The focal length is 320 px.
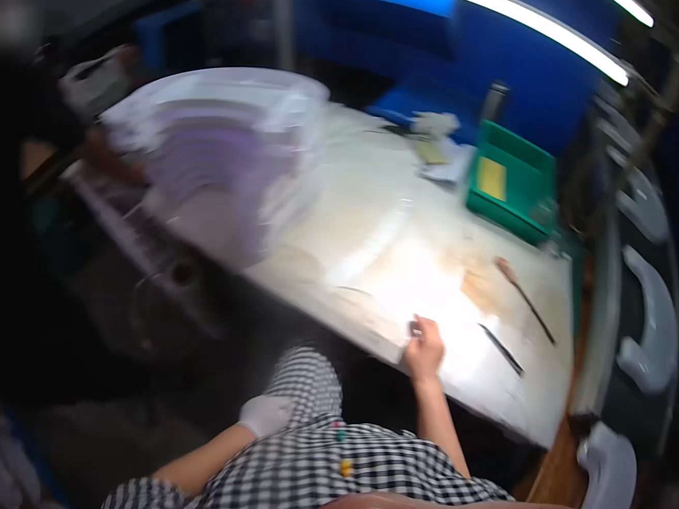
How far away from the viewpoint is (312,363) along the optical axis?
2.050 feet

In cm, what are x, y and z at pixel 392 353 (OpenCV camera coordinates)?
(10.5, 18.7, 58.3)

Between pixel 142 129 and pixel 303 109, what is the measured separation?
28.6 cm

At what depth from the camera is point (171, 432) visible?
3.494 feet

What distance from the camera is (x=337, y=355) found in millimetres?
1757

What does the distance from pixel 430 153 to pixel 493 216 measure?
0.825 feet

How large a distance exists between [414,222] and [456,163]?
0.271 metres

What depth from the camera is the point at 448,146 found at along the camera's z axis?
89.0 cm

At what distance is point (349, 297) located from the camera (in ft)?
2.064

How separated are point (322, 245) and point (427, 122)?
2.080 ft

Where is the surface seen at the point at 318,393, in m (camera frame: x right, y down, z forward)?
(-0.036, 0.277, 0.592)

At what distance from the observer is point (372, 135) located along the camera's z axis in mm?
913

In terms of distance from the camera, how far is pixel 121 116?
1.310 feet

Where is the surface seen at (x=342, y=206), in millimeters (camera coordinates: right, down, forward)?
(9, -111, 736)

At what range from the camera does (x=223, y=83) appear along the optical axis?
545 millimetres

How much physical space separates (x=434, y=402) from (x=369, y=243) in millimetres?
367

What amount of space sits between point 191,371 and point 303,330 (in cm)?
58.2

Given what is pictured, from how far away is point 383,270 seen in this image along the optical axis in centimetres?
66.8
